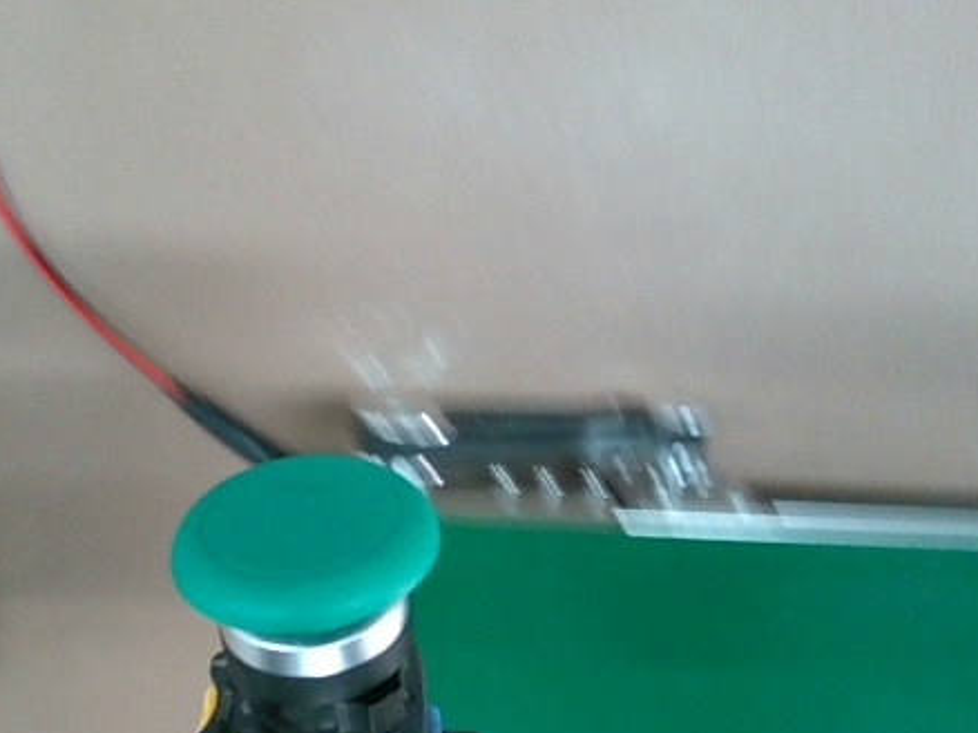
(1) Check whether the width of the green-capped button is under 0.02 m.
[a] Yes [b] No
Solution: [b] No
(2) Depth to the green-capped button, please.
[a] 0.125 m [b] 0.388 m [c] 0.220 m
Solution: [a] 0.125 m
